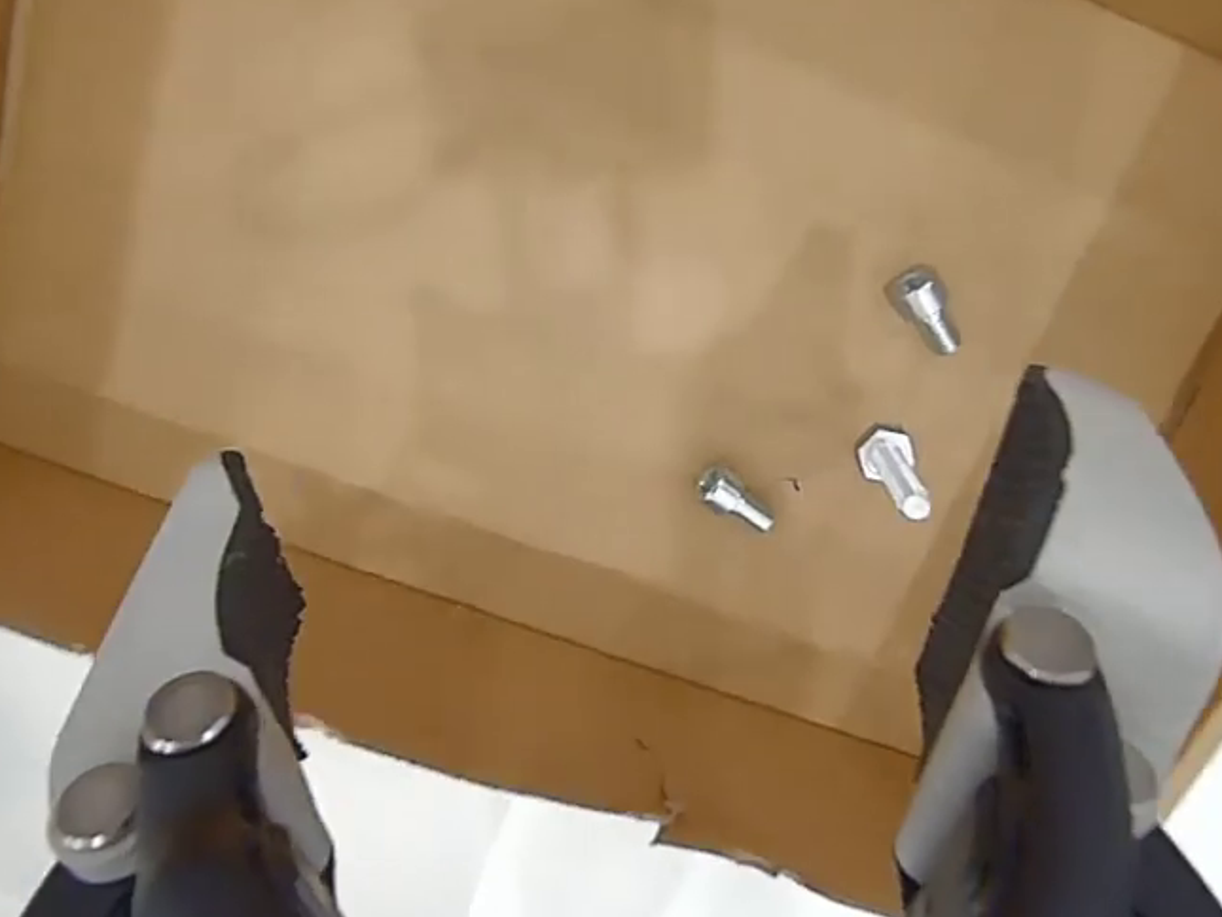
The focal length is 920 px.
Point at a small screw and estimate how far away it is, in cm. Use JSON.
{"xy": [891, 463], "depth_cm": 23.0}
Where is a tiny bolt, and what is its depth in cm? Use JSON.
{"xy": [916, 288], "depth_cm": 21.6}
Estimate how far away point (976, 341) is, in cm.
22.7
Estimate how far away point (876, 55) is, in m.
0.206
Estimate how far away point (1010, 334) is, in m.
0.226
